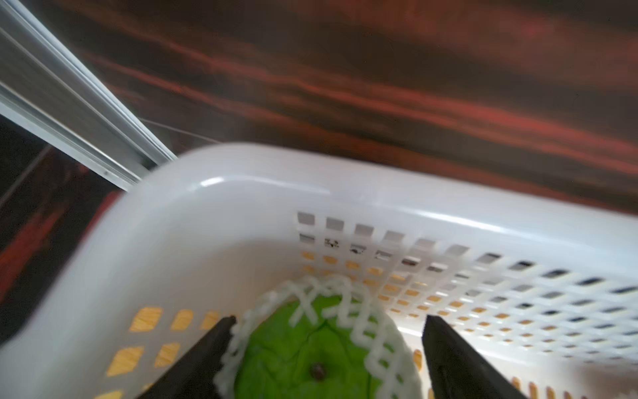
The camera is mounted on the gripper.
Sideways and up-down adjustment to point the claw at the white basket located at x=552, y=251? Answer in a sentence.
Move 6.4 cm to the right and 4.7 cm up.
